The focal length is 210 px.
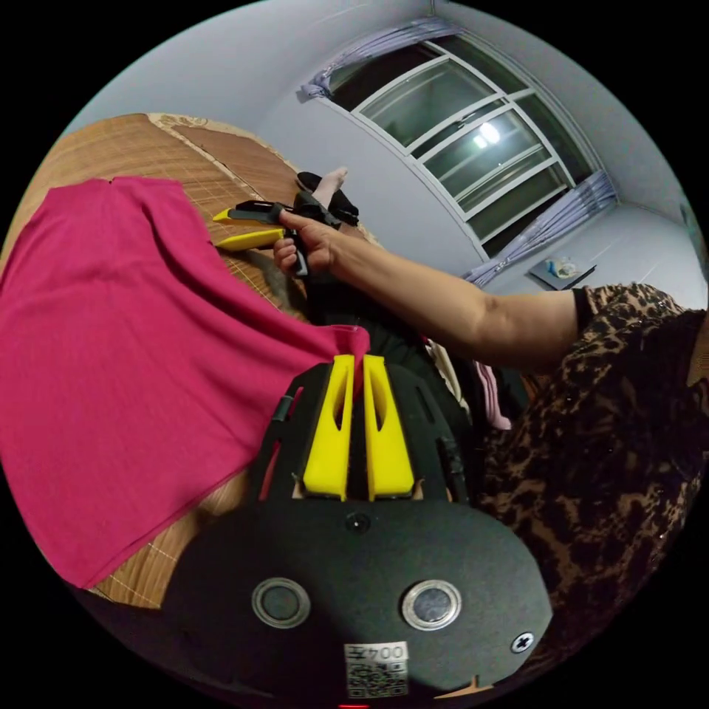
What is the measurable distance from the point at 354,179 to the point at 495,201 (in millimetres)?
2134

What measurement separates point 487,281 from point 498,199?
1391 mm

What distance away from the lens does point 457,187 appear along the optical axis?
2230mm

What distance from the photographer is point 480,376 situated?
1.885 ft

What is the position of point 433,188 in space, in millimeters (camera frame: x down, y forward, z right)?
(-2355, 2158, 1037)

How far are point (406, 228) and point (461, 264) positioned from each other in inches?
38.46

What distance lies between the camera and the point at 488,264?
2.489 metres

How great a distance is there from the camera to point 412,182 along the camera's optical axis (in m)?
2.154

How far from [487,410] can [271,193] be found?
1.303m

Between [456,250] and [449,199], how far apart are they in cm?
77.5

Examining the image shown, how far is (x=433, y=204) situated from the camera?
2.290 metres

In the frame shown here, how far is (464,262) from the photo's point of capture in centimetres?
269.9

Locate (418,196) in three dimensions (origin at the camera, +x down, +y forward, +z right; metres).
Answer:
(-2.256, 2.255, 0.825)

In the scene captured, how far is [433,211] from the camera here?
7.692ft

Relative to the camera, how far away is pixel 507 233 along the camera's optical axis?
2426mm

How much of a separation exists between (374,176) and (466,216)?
144.4 cm

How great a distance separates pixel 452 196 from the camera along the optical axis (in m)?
2.326

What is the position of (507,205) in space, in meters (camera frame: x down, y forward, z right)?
(-2.400, 2.165, 2.315)
